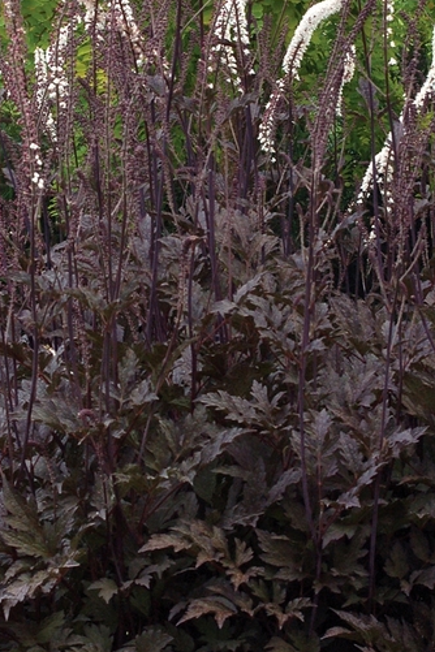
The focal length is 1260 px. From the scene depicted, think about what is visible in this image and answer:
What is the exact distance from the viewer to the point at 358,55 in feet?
13.8

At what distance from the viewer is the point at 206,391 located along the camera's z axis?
3.07 meters

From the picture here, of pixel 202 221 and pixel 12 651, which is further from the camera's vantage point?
pixel 202 221

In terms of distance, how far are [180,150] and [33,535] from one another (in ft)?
11.8

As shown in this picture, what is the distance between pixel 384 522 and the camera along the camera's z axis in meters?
2.77

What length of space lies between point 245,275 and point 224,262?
0.08m

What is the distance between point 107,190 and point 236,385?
56 centimetres

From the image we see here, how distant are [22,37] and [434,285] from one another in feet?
3.72

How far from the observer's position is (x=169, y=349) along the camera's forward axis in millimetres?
2772

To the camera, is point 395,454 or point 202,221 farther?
point 202,221

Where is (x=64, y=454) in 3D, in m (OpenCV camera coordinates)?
(-0.37, 0.31, 3.06)

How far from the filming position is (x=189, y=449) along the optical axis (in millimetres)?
2715

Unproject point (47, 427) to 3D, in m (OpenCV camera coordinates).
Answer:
(-0.40, 0.24, 2.96)

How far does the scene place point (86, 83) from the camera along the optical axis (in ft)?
10.5

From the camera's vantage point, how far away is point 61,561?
2.56m

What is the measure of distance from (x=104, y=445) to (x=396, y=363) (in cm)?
83

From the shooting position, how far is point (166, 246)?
316 centimetres

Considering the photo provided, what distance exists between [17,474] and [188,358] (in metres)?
0.49

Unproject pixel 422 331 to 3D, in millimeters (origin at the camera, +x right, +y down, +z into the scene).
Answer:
(513, 12, 3173)

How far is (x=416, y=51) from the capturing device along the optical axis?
2.98m
